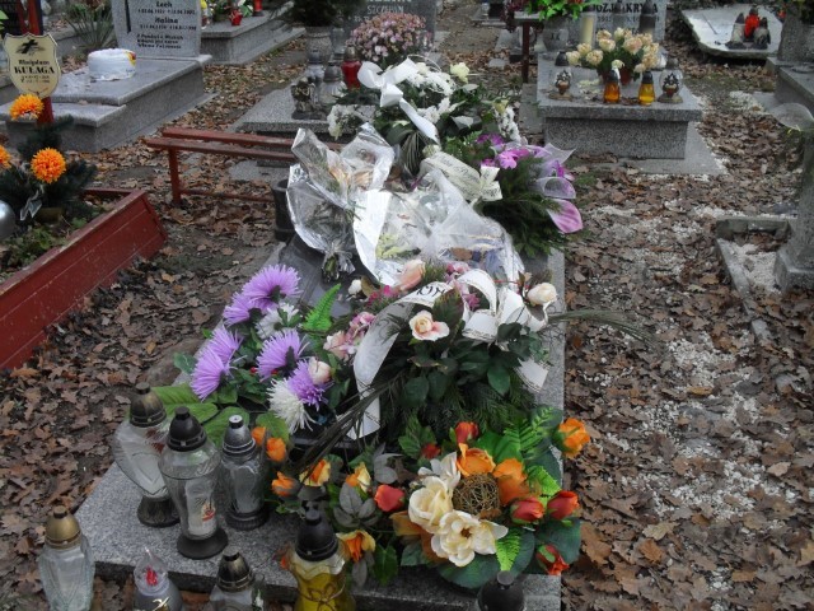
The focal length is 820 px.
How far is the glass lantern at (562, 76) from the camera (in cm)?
479.8
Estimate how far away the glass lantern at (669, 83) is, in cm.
474.2
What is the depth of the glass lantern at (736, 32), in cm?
633.1
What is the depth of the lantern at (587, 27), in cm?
634.1
